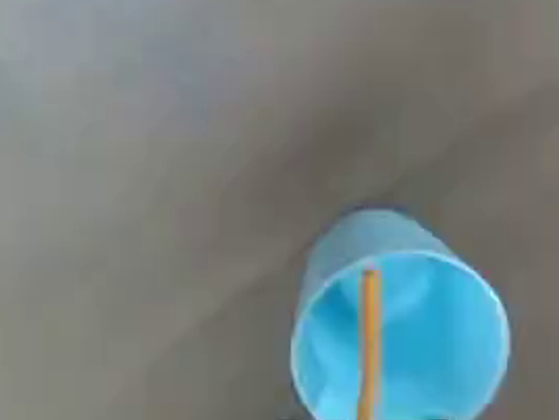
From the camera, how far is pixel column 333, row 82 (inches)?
13 in
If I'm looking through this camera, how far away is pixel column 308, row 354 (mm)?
305 mm
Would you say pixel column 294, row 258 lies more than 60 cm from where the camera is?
no
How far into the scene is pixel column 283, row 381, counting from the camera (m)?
0.37 m
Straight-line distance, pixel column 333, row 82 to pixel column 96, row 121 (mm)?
94 mm
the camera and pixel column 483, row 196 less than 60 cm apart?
yes
